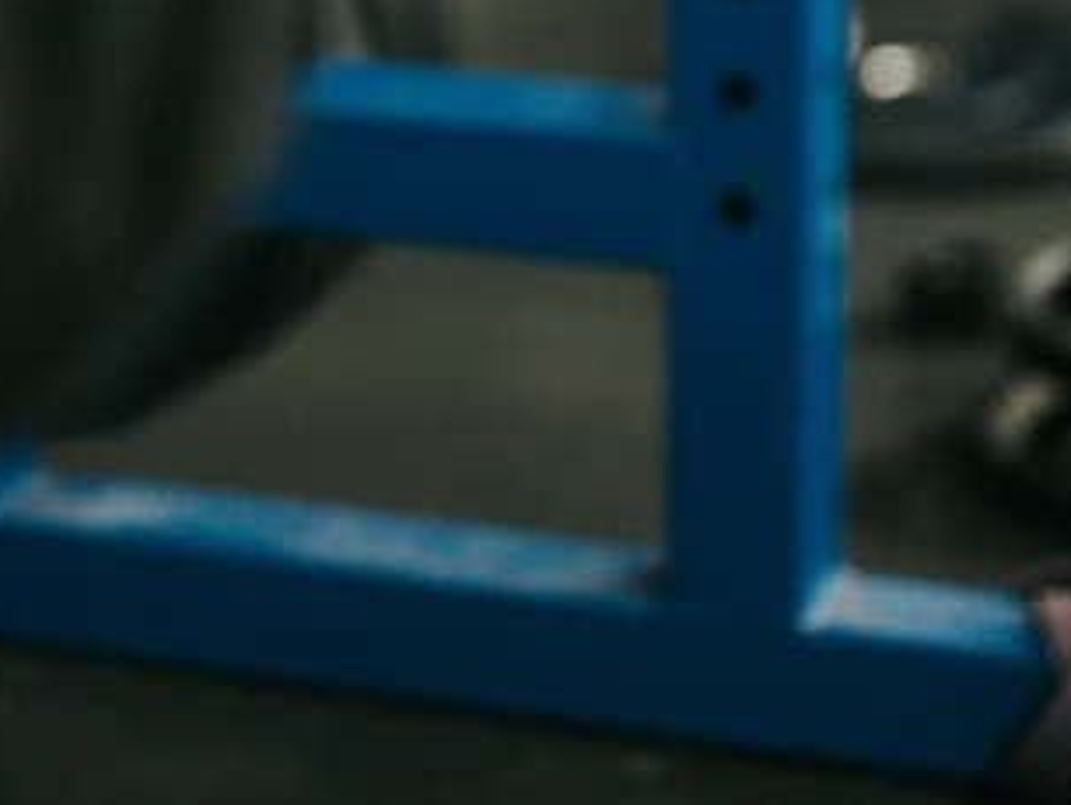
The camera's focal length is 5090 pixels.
At what distance from the camera does the blue horizontal crossbar at (481, 166) appear? Reply in plain English. -> The estimated depth of the blue horizontal crossbar at (481, 166) from the camera is 2.68 metres.
